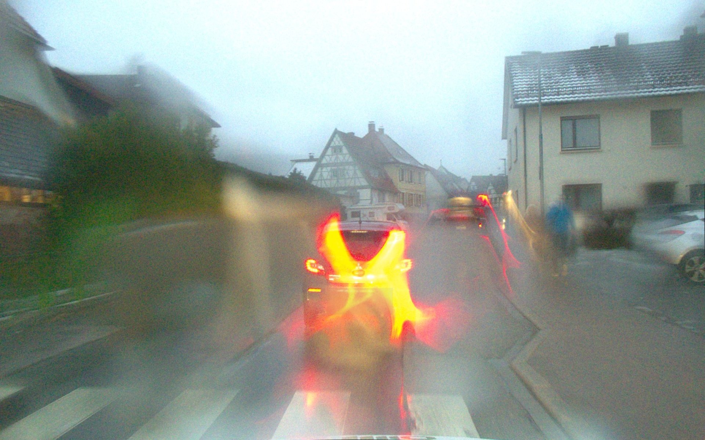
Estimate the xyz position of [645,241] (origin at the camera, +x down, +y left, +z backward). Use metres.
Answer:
(0.50, -5.96, -12.30)

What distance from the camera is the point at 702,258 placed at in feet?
37.3

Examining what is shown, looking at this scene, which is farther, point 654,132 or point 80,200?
point 654,132

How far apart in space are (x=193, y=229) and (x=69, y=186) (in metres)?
3.47

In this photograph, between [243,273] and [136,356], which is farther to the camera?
[243,273]

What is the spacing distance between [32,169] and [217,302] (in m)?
6.58

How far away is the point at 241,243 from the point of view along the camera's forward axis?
21.8 m

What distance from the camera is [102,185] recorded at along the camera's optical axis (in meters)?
15.5

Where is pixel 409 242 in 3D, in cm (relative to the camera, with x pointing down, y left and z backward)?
(33, -69, -800)

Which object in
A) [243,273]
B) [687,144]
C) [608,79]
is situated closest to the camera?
[243,273]

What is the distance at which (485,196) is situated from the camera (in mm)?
53771

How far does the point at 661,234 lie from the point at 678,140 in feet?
47.3

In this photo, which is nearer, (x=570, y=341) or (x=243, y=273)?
(x=570, y=341)

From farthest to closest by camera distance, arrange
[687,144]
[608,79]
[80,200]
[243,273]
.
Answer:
[608,79] → [687,144] → [243,273] → [80,200]

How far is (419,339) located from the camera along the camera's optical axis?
7637mm

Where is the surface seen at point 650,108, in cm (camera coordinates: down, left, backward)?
(-418, -1189, -2411)

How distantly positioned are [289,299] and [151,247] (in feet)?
32.3

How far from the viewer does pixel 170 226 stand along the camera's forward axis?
1662cm

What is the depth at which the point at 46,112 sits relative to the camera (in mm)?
20918

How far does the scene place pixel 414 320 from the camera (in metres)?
7.64

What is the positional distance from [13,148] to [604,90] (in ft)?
71.2

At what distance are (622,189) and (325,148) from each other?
44.0 meters

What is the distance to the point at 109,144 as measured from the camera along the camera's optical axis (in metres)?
15.3
